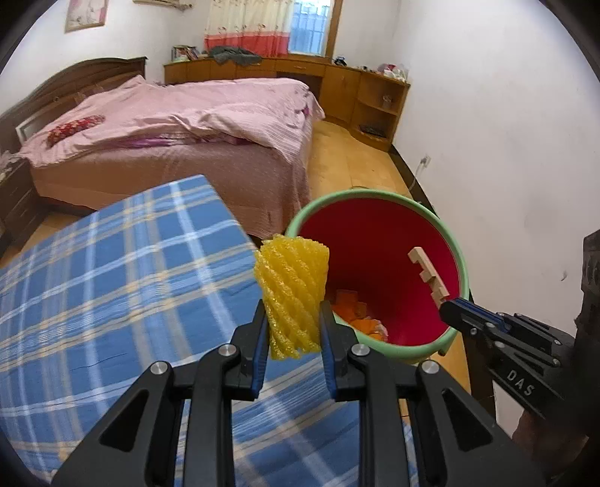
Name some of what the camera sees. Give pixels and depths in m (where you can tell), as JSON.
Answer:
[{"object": "bin", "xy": [459, 262], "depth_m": 0.255}, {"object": "checked bench", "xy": [113, 300], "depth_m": 0.185}, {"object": "yellow foam net", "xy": [293, 296]}]

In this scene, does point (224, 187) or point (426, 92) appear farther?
point (426, 92)

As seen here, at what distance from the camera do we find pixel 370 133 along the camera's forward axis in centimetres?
222.6

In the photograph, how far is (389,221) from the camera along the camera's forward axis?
0.340 m

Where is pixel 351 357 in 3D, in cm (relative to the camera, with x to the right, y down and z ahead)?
(1.9, 4.0, 7.5)

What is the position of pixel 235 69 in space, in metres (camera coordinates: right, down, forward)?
(-0.795, -2.283, 2.227)

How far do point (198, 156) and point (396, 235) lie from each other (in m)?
0.671

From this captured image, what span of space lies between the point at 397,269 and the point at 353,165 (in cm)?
161.2

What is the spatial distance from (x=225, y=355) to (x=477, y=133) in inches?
54.98

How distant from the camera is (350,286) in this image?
1.453ft

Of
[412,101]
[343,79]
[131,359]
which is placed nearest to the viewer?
[131,359]

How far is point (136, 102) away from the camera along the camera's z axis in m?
1.202

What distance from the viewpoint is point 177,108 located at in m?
0.896

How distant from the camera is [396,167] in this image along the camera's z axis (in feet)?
6.289

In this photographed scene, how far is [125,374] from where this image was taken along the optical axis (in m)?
0.139

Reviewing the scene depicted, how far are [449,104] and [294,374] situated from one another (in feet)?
5.564

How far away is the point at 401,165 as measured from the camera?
1.797 metres

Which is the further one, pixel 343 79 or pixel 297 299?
pixel 343 79
